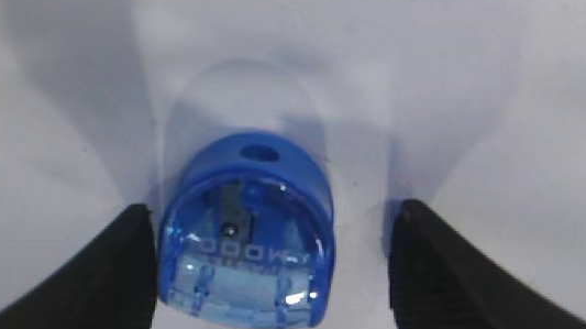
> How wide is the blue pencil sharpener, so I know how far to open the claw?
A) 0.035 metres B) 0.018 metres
A
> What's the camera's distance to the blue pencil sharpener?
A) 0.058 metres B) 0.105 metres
B
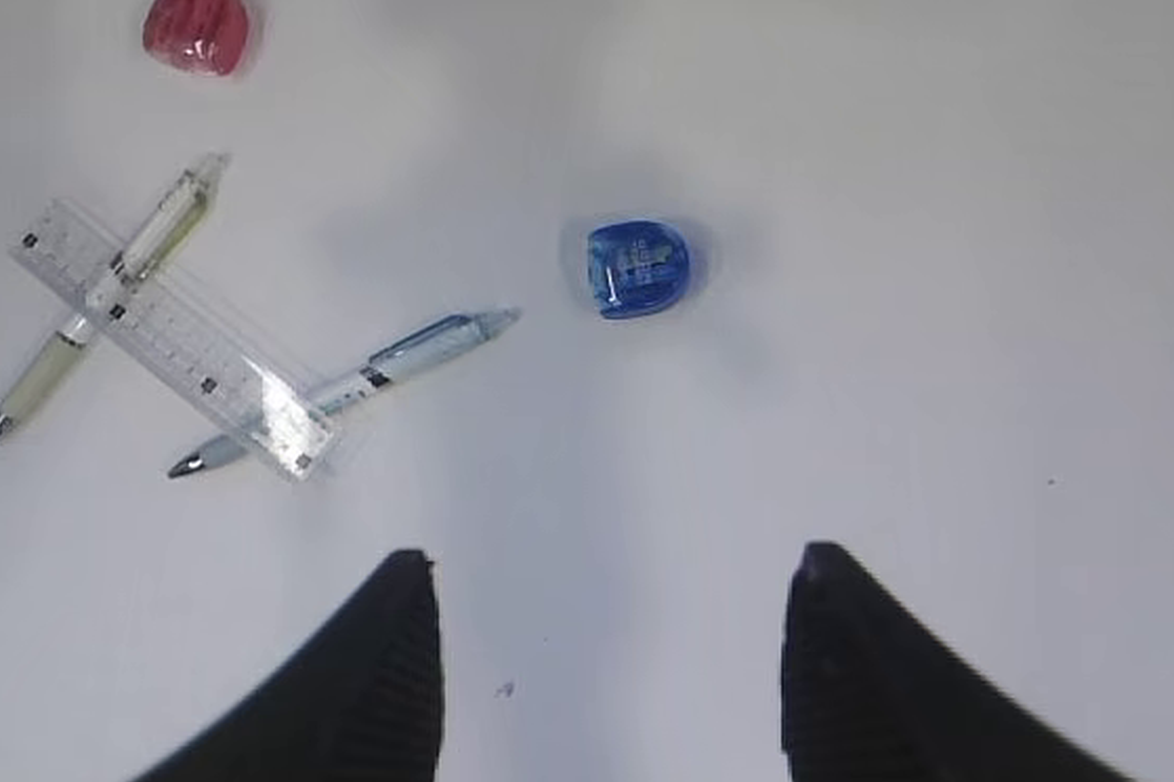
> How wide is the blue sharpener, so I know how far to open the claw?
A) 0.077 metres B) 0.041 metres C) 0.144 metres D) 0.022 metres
B
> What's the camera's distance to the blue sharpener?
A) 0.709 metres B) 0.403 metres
B
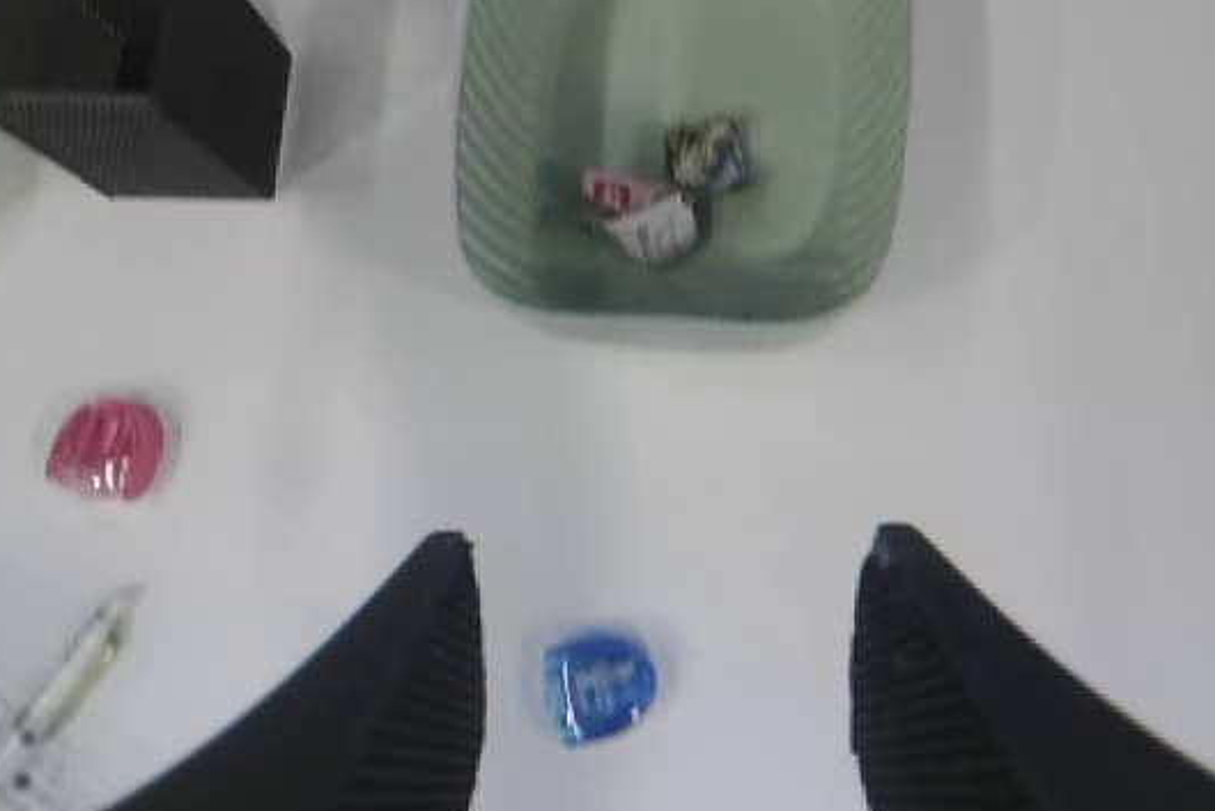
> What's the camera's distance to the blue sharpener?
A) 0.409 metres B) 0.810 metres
A
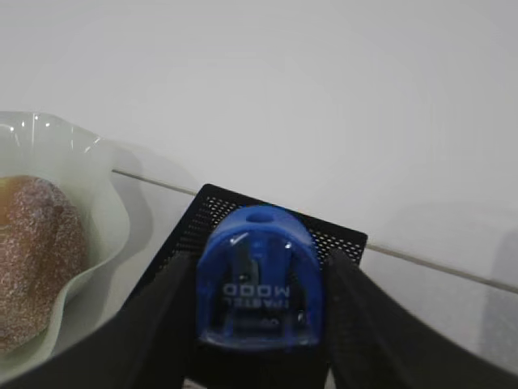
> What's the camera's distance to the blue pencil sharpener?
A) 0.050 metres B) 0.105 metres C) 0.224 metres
B
